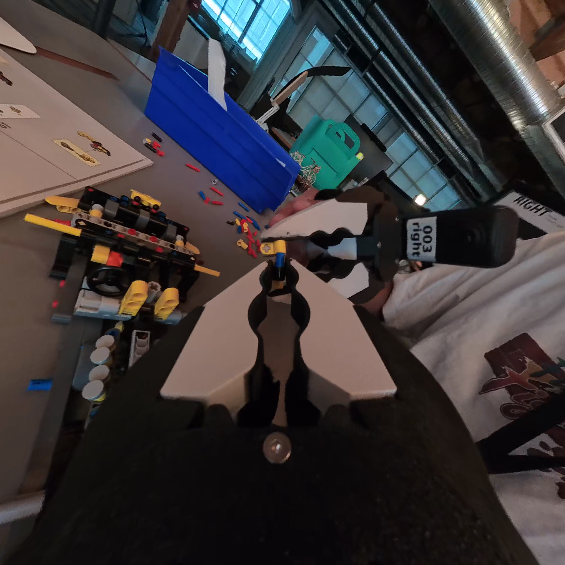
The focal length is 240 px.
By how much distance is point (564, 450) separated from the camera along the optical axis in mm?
193

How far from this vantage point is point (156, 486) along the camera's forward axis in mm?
44

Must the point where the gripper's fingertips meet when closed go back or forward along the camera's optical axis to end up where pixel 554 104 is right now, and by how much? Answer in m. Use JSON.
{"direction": "forward", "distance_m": 2.415}

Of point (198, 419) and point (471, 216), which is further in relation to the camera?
point (471, 216)

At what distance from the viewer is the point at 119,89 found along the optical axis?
1.368ft

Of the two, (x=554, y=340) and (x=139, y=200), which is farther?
(x=554, y=340)

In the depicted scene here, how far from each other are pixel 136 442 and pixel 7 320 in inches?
5.42

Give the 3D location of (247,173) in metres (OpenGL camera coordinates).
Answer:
(-0.065, 0.203, -0.441)

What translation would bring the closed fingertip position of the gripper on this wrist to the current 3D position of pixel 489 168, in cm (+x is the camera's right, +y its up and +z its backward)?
(397.9, 217.7, -440.4)

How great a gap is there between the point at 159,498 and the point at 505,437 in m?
0.308

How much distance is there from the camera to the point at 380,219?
0.204 m

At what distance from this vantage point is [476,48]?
2.542 meters

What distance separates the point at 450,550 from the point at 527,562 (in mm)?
15

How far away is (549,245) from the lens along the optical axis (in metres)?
0.308

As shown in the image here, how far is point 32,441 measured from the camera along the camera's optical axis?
0.107 metres

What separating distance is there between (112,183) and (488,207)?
34.0 cm

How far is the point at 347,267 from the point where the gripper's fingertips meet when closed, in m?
0.064

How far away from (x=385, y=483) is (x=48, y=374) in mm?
164

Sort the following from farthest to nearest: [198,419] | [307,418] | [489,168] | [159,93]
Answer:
[489,168]
[159,93]
[307,418]
[198,419]

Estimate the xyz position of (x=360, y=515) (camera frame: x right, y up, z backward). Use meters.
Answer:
(0.014, -0.040, -0.041)

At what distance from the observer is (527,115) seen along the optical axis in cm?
270.8

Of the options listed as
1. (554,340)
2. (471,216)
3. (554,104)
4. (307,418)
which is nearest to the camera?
(471,216)

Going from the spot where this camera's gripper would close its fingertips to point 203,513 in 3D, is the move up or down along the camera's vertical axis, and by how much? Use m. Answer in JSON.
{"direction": "down", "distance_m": 0.055}

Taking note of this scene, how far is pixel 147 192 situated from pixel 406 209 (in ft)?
4.104

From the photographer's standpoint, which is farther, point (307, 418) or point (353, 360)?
point (307, 418)

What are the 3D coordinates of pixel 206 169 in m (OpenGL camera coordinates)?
(-0.145, 0.216, -0.452)

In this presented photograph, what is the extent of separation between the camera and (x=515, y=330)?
0.276 metres
